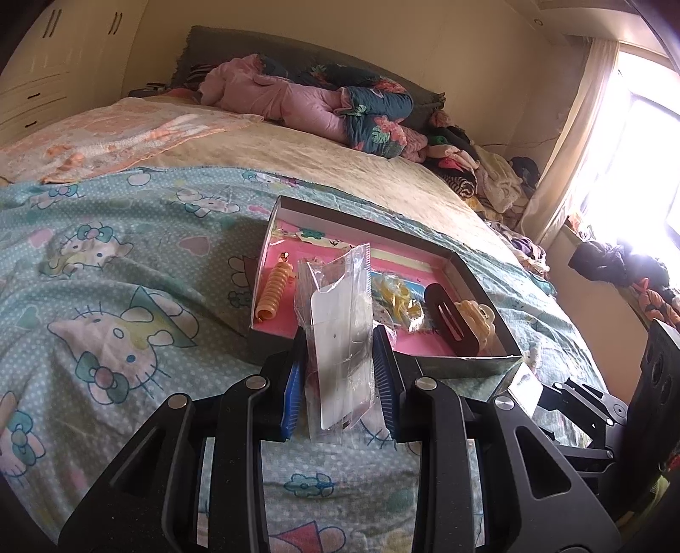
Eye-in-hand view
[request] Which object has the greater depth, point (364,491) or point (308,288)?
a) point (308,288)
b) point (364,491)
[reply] b) point (364,491)
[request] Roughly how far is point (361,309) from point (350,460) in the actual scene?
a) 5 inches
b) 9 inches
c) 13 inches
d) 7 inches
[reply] a) 5 inches
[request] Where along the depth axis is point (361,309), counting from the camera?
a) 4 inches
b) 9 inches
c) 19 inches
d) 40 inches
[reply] a) 4 inches
